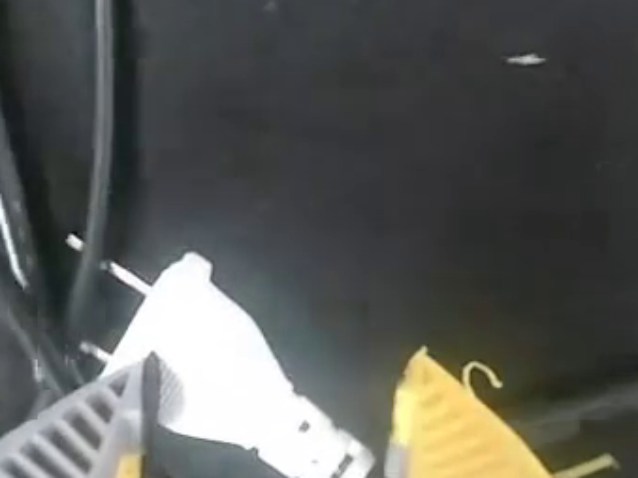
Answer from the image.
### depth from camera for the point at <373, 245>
Close to 14.9 cm.

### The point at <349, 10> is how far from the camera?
About 13.1 cm from the camera.

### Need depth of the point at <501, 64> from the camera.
Depth: 13.7 cm.

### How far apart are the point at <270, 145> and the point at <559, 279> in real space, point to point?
It comes to 5.6 cm.

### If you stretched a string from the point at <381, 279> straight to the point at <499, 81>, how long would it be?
That's roughly 3.8 cm.

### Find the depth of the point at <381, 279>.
I'd estimate 15.2 cm.

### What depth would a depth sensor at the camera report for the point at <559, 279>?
Somewhere near 15.4 cm.

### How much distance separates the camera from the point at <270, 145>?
It's roughly 13.9 cm from the lens.

